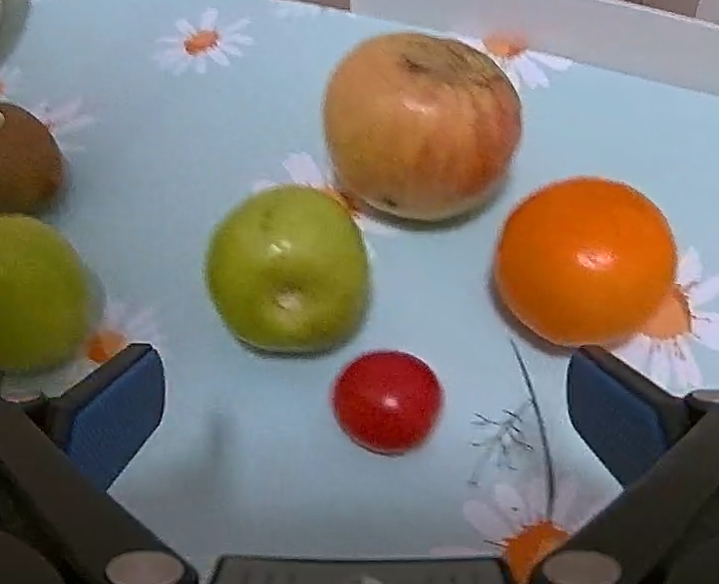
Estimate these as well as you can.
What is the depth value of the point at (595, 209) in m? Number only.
0.224

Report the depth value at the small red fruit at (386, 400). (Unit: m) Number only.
0.218

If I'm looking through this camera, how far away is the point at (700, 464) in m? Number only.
0.077

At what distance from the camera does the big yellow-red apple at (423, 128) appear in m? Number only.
0.239

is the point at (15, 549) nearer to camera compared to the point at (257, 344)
Yep

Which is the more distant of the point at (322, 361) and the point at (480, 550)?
point at (322, 361)

